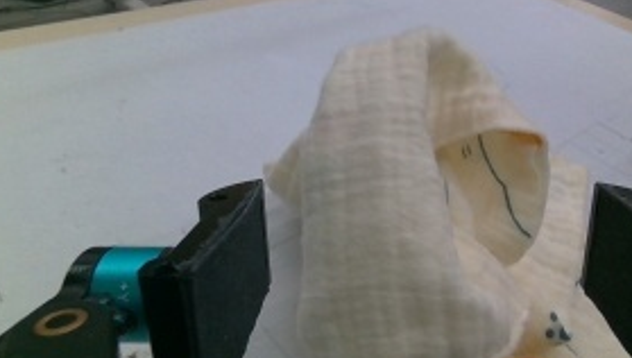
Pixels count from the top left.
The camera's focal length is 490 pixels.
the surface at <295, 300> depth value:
7.5 inches.
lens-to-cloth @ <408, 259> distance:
5.2 inches.
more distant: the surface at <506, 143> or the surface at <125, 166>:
The surface at <125, 166>.
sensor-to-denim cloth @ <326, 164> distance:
Not visible.
